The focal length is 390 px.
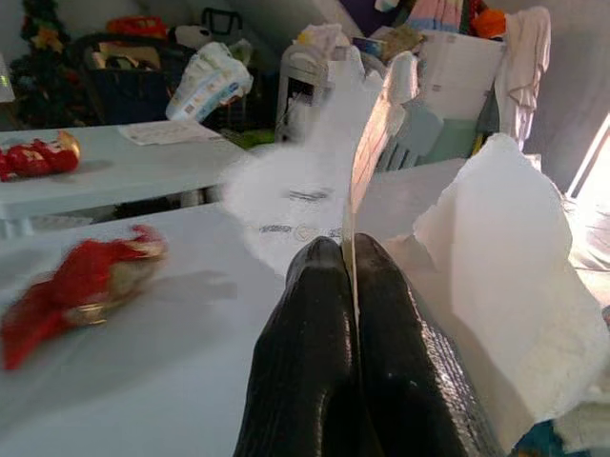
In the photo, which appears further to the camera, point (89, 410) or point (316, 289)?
point (89, 410)

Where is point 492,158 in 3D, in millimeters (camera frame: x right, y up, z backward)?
(61, 21, -123)

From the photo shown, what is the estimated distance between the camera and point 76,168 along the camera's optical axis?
39.61 inches

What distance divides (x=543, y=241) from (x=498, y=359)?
0.032 meters

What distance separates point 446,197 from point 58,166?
40.88 inches

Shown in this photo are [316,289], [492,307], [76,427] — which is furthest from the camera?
[76,427]

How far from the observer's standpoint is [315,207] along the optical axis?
0.481 ft

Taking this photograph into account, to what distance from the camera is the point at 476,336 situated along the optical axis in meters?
0.087

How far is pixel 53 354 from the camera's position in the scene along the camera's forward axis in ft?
0.640

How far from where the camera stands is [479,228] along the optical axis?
4.23 inches

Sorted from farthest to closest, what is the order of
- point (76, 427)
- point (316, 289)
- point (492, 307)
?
1. point (76, 427)
2. point (492, 307)
3. point (316, 289)

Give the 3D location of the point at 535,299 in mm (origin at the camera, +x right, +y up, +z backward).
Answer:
(55, -17, -91)

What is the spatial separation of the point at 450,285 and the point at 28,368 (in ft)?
0.646

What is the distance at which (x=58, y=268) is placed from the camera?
20.0cm

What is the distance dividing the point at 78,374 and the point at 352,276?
6.81 inches

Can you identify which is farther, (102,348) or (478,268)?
(102,348)

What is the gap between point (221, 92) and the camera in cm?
156.5

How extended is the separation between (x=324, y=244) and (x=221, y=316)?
161mm

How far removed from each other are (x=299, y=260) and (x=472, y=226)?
5.5 centimetres

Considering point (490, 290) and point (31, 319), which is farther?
point (31, 319)

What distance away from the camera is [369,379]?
0.061 metres

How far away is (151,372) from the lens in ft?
0.637

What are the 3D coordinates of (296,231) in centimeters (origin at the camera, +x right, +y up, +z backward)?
(-0.2, -0.2, -14.5)
